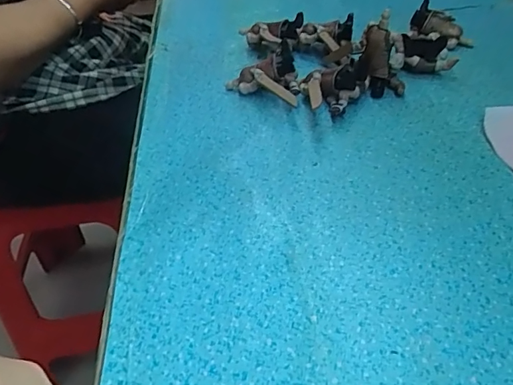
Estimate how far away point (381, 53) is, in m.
0.348
